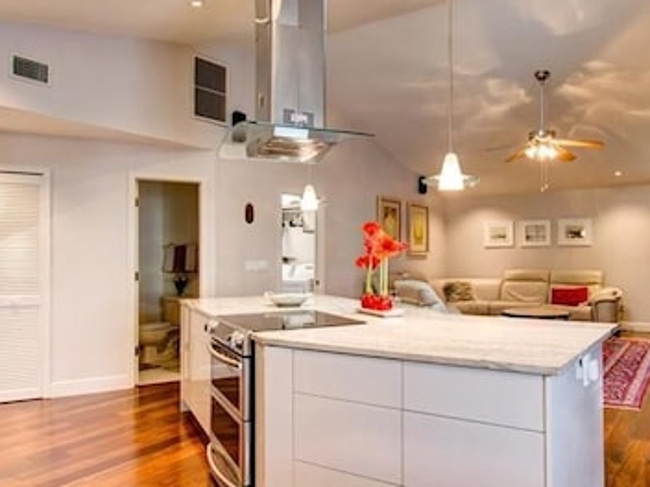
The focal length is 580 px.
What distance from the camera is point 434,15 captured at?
187 inches

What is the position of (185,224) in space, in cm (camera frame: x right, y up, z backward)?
(-167, 24, -734)

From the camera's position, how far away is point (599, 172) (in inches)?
315

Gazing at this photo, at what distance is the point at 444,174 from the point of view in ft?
9.94

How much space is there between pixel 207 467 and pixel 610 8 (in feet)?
14.0

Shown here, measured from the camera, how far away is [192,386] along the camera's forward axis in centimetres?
429

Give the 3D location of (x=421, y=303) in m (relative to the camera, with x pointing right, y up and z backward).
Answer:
(1.19, -0.72, -6.94)

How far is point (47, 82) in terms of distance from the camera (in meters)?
4.46

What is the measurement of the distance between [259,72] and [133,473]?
2351 millimetres

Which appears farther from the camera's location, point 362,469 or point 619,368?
point 619,368

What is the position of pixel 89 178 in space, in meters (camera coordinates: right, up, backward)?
(-2.02, 0.58, -5.33)

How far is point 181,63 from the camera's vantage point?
17.4 feet

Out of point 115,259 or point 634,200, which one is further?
point 634,200

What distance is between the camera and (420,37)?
5.19 m

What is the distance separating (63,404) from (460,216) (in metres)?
7.00

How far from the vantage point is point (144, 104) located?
16.6ft

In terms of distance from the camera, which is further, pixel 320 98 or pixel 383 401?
pixel 320 98

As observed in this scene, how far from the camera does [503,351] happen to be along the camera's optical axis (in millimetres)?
1968

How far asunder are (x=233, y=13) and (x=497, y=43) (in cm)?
234

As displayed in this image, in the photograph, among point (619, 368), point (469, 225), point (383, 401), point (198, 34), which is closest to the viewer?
point (383, 401)

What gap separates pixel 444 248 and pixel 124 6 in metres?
7.25

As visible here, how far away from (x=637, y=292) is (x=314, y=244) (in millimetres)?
5109

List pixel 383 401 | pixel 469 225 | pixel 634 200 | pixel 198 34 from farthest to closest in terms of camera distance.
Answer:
pixel 469 225
pixel 634 200
pixel 198 34
pixel 383 401
